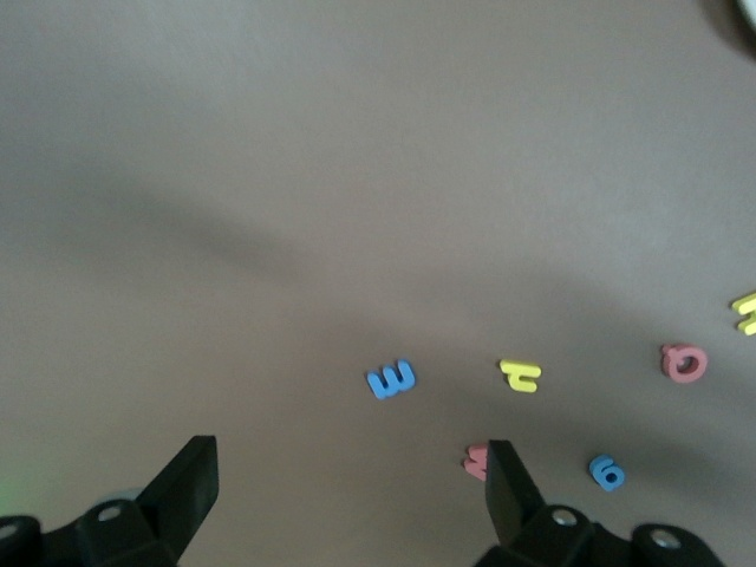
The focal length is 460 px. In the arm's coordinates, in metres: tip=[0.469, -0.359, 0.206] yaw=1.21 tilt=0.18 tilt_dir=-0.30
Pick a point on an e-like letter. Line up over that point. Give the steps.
E-like letter: pixel (391, 379)
Going straight down, the gripper lands at: (365, 296)
Error right in the image ≈ 0.020 m
Error up in the image ≈ -0.073 m
Image right, in the arm's axes = (cos(yaw), sin(yaw)) = (cos(1.21), sin(1.21)) = (0.353, 0.936)
Image up, in the arm's axes = (-sin(yaw), cos(yaw)) = (-0.936, 0.353)
Move = error right * image right + error up * image up = 0.020 * (0.353, 0.936) + (-0.073) * (-0.936, 0.353) = (0.075, -0.007) m
Goal = tip + move = (0.469, -0.359) + (0.075, -0.007) = (0.544, -0.366) m
Length of the move = sqrt(0.075^2 + (-0.007)^2) = 0.075 m
Lined up before the move (within 0.02 m)? 0.075 >= 0.02, so no
